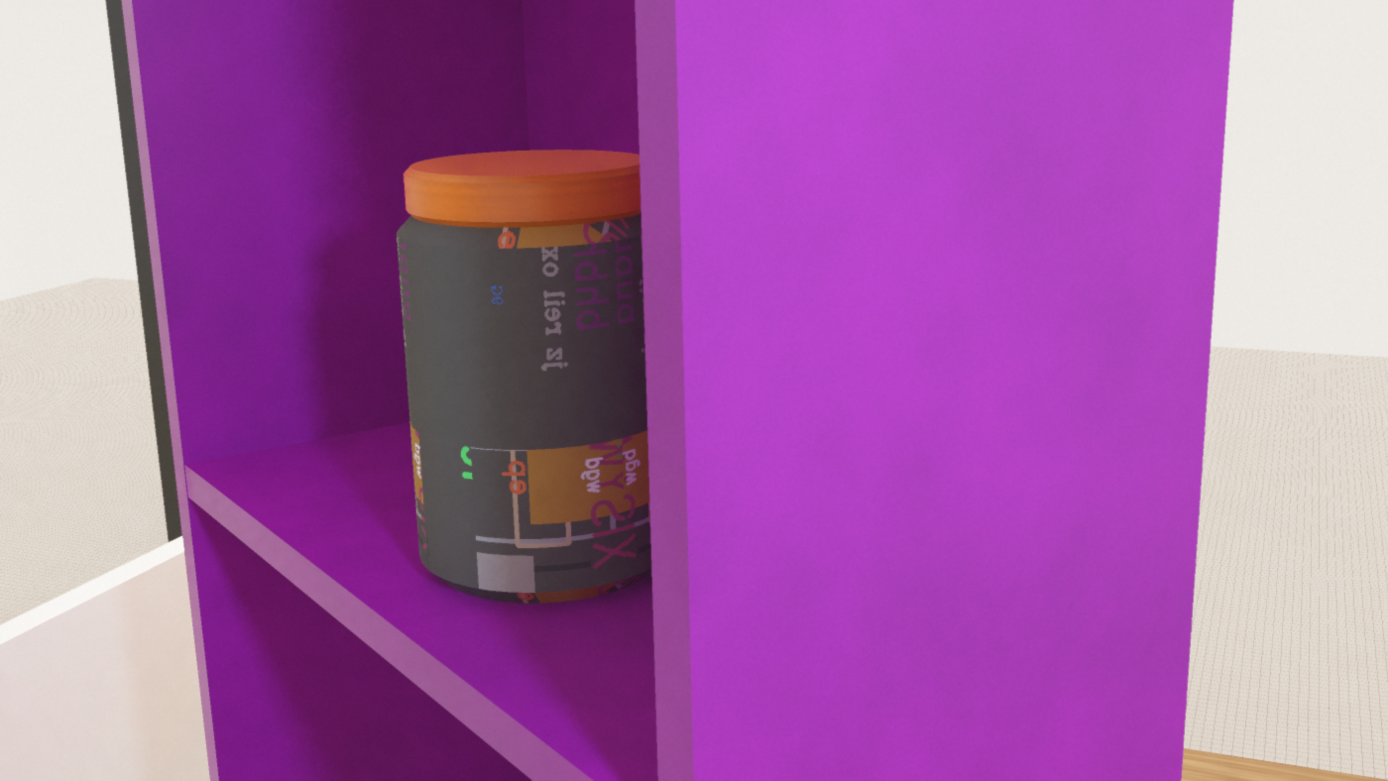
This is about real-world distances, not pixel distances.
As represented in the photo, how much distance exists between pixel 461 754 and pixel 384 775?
0.04 m

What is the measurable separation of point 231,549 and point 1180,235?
1.374 ft

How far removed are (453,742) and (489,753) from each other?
0.071 ft

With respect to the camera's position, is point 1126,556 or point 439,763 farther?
point 439,763

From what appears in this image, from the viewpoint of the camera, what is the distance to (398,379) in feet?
2.17

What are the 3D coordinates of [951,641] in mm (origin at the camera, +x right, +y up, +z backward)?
(61, -60, -360)

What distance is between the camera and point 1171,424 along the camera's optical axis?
0.39m

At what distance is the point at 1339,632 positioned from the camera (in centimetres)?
261.5

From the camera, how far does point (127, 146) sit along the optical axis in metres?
2.61

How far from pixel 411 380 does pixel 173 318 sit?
7.12 inches

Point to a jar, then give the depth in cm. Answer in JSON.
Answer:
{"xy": [527, 372], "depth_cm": 44.2}

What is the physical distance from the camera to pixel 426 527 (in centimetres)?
47.5

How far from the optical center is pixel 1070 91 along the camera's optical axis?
346 millimetres

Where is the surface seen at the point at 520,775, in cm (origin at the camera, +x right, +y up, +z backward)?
(-8.5, -18.9, -74.2)

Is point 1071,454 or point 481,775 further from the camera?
point 481,775

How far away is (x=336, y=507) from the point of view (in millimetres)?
559

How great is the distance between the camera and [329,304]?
0.64m

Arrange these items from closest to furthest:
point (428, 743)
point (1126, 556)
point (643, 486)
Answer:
1. point (1126, 556)
2. point (643, 486)
3. point (428, 743)
